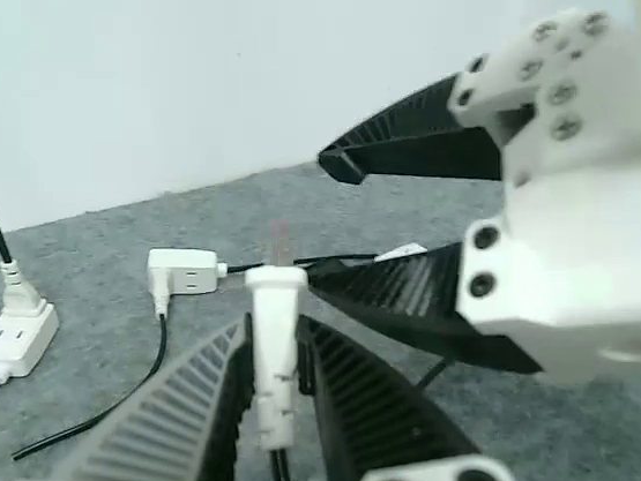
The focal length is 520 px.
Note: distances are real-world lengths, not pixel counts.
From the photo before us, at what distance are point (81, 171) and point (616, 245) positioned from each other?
1.472 feet

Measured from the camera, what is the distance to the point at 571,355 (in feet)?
0.346

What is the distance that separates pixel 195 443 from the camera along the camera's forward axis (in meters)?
0.084

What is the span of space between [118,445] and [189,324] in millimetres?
284

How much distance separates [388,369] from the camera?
0.101m

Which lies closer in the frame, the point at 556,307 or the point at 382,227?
the point at 556,307

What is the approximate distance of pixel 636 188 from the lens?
0.330 ft

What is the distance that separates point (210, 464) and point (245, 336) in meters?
0.035

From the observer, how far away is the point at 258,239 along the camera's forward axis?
0.460m

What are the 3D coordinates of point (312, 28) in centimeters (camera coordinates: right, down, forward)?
(-0.8, -21.4, 52.6)

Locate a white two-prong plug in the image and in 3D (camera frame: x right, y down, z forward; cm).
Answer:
(274, 330), at (-1.0, 2.0, 11.6)

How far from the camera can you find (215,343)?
0.369 feet

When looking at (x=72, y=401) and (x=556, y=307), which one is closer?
(x=556, y=307)

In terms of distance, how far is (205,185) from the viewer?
53.7 cm

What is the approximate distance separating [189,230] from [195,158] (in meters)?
0.089

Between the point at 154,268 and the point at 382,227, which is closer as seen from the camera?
the point at 154,268

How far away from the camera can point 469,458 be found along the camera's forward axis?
0.078m

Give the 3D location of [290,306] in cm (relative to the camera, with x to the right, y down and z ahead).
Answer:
(-0.7, 1.5, 11.8)
